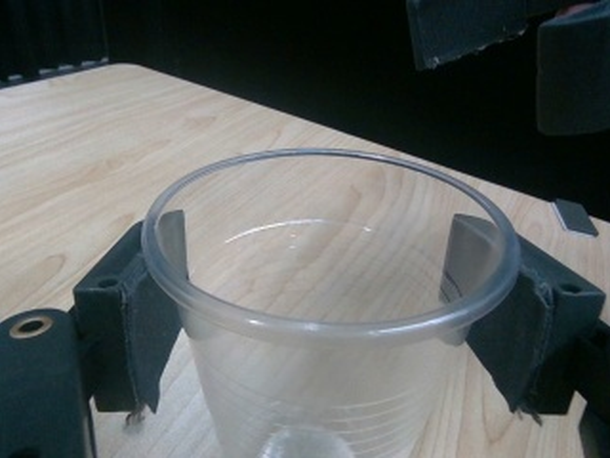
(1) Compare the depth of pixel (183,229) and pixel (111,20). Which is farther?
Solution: pixel (111,20)
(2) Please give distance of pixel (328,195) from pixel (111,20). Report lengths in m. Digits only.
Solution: 1.495
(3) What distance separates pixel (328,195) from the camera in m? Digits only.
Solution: 0.100
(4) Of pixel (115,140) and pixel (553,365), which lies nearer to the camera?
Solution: pixel (553,365)
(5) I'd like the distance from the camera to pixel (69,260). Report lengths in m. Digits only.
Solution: 0.214
